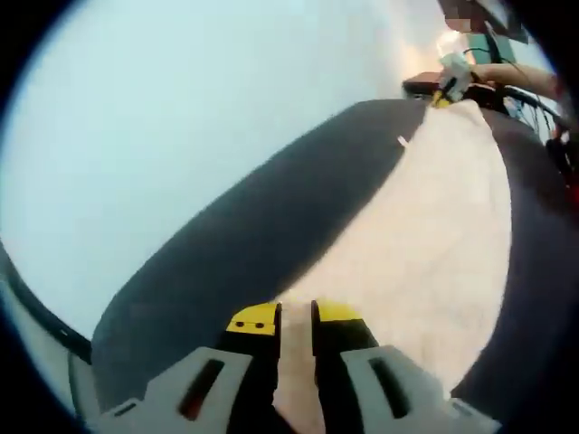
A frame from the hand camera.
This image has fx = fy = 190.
Estimate how far from the lens the black table seen at (261, 235) is. Answer in metres. Number only.
0.240
Estimate how far from the lens pixel (169, 117) is. Answer in metres. Number only.
0.273
Estimate how far from the lens pixel (222, 241) is. Answer in metres. Number only.
0.263
Estimate how far from the lens pixel (170, 93) is. Answer in metres. Number only.
0.254
